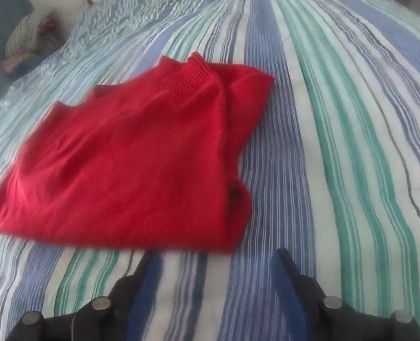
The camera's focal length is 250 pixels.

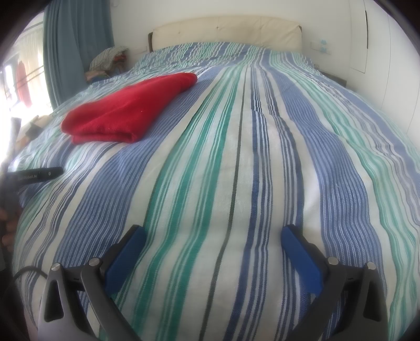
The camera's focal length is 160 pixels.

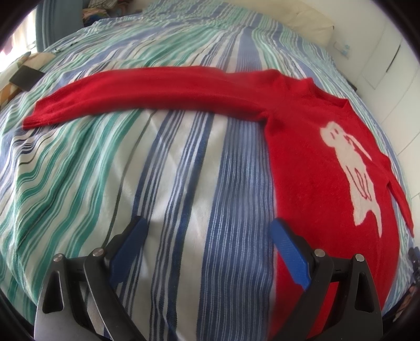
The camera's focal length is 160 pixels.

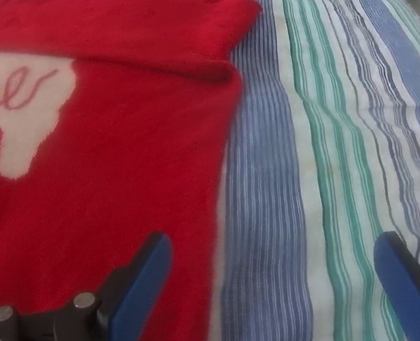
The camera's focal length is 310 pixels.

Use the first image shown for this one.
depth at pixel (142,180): 182mm.
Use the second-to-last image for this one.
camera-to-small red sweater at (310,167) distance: 144mm.
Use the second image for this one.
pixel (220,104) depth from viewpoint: 214mm.
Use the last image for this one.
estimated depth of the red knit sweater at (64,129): 203mm.
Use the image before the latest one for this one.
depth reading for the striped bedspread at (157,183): 120mm.
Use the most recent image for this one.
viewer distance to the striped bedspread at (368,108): 264mm.
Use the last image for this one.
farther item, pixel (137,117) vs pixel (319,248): Pixel (137,117).
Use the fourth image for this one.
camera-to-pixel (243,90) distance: 255mm.
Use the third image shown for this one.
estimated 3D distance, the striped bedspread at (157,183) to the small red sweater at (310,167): 146mm.
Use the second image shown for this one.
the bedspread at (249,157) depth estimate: 137mm.
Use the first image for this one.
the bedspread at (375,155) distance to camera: 145mm.
